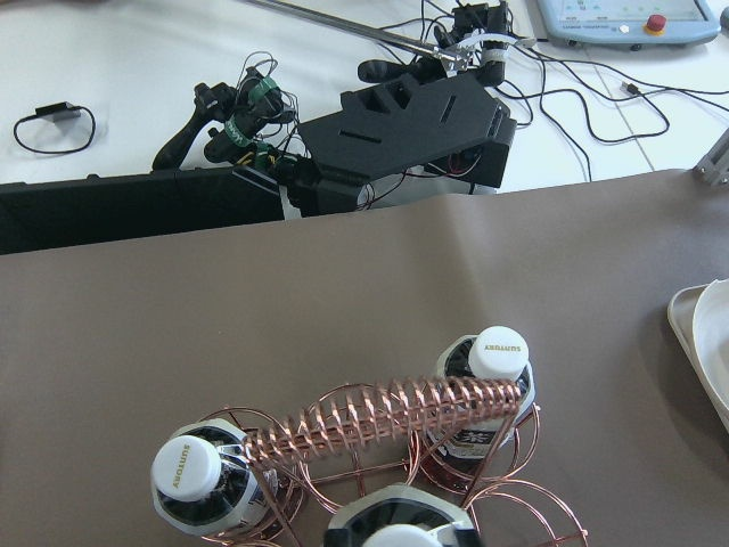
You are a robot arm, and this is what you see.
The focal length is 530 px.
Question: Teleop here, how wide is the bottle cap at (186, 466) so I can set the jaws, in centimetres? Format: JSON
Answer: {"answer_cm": 3.3}

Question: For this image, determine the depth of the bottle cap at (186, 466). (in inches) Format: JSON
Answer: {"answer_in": 10.3}

